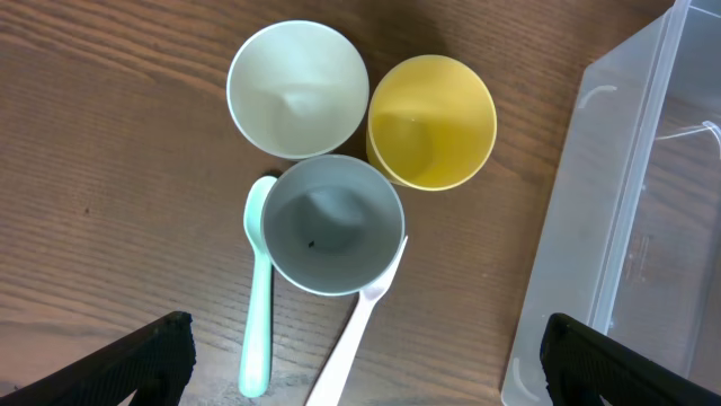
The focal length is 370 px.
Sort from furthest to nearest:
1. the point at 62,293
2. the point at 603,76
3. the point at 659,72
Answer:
the point at 603,76
the point at 62,293
the point at 659,72

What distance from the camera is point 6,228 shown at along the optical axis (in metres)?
0.25

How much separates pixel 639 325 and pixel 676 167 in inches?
5.59

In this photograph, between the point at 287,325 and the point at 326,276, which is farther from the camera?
the point at 287,325

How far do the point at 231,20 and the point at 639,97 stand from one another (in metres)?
0.29

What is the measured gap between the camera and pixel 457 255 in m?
0.29

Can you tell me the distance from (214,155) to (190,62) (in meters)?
0.07

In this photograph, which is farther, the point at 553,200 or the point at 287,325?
the point at 553,200

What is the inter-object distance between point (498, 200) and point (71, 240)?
32.3 centimetres

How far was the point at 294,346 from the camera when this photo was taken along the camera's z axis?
0.27m

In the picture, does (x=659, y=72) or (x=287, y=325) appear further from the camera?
(x=287, y=325)

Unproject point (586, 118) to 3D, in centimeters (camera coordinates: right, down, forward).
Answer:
(17.4, -6.5, 28.3)

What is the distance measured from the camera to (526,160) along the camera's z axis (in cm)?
30.3

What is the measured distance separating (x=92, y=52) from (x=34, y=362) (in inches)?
8.83

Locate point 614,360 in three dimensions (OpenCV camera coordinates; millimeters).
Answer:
(47, 29, 67)

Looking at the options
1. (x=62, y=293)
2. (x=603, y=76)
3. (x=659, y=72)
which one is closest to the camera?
(x=659, y=72)

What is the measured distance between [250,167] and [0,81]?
18.3 cm

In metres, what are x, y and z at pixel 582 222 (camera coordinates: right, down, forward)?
(0.149, 0.013, 0.247)

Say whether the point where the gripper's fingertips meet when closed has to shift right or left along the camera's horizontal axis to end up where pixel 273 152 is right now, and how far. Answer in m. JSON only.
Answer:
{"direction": "left", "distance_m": 0.047}

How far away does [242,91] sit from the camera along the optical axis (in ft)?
0.68

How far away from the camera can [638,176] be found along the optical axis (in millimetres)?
207

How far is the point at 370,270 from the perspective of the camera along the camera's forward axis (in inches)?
8.40

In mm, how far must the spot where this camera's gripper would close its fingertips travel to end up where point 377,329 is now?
198

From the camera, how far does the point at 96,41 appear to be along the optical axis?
26.7 cm

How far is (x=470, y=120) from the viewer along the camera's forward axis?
0.23 metres

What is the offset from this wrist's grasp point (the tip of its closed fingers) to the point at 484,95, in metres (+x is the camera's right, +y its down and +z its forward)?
(0.072, -0.096, 0.117)

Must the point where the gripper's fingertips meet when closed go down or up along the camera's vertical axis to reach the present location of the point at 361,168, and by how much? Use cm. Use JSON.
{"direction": "up", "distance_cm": 5.3}
